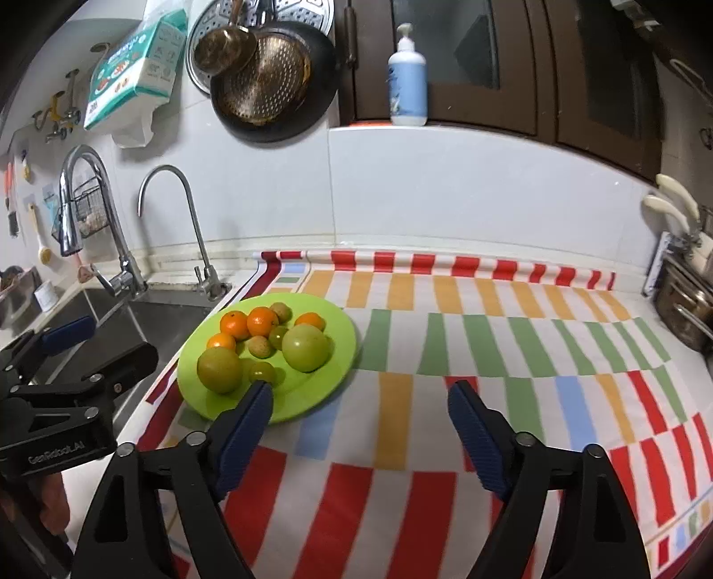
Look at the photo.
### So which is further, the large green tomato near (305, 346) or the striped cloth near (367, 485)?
large green tomato

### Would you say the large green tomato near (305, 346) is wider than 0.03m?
yep

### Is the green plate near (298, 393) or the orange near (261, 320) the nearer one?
green plate

